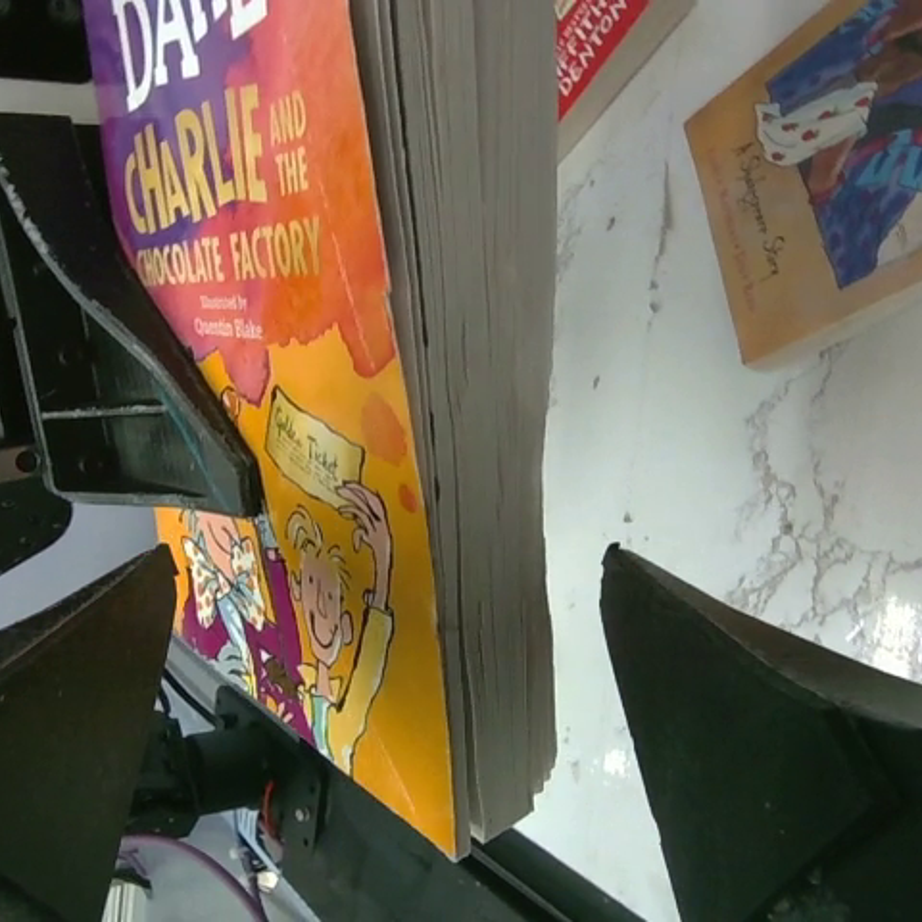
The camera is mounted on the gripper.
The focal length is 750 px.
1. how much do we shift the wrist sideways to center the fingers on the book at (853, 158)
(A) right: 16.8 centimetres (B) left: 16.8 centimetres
(A)
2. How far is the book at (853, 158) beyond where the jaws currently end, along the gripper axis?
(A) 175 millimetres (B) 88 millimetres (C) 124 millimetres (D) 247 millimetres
(A)
